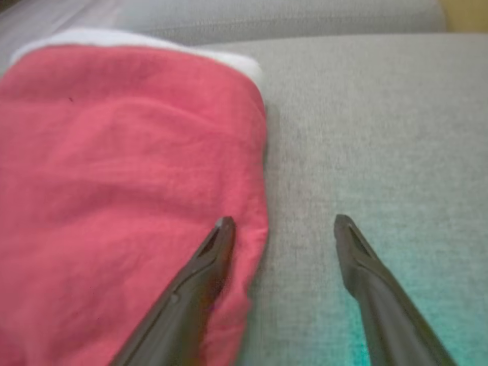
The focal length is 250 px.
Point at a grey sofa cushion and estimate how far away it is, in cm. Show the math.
Location: (192, 22)
Edge pixels: (117, 22), (445, 22)
Size in the image = 445 - 117 = 328 px
Actual size: about 52.9 cm
Distance from the camera = focal length * actual size / size in the image = 250 * 52.9 / 328 = 40.3 cm
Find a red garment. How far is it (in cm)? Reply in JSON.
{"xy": [109, 149], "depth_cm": 10.1}
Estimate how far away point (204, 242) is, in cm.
9.1
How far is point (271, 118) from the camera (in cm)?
15.9
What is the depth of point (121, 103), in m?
0.111
